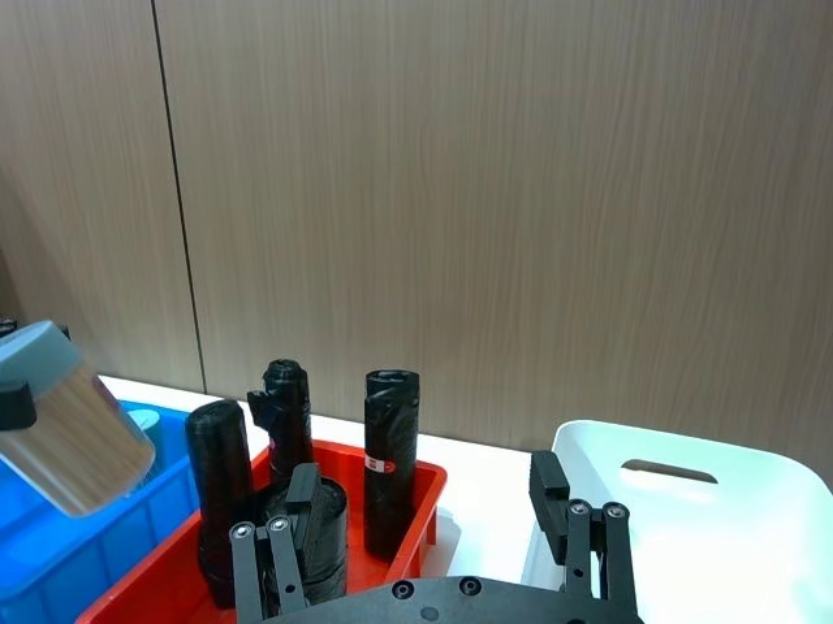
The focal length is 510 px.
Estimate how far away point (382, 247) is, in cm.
59.7
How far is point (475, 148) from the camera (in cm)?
53.2
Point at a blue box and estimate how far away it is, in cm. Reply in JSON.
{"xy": [61, 562], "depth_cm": 35.3}
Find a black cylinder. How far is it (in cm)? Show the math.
Pixel: (392, 399)
Edge pixels: (365, 464), (414, 464)
Apparent span = 414 − 365 = 49 px
Actual span ≈ 4.2 cm
Distance from the camera = focal length × actual span ÷ apparent span = 510 × 4.2 ÷ 49 = 43.7 cm
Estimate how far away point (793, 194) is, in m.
0.455
